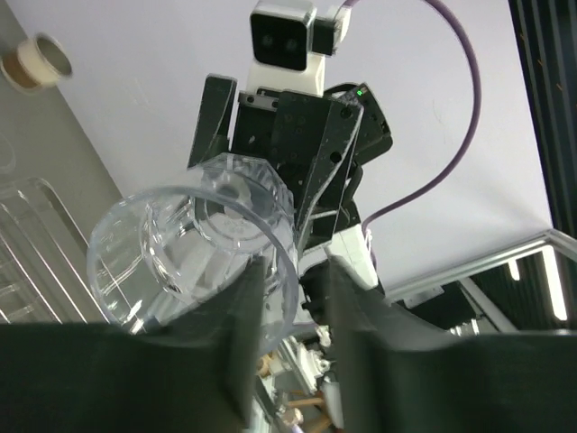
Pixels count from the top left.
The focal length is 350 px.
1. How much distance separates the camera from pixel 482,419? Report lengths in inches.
1.1 in
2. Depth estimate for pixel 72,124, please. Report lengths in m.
0.728 m
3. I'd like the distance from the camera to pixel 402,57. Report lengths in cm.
75.2 cm
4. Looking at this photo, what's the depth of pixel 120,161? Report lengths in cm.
83.3 cm
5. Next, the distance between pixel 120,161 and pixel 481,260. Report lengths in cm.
92.8 cm
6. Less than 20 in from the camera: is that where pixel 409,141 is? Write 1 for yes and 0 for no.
0
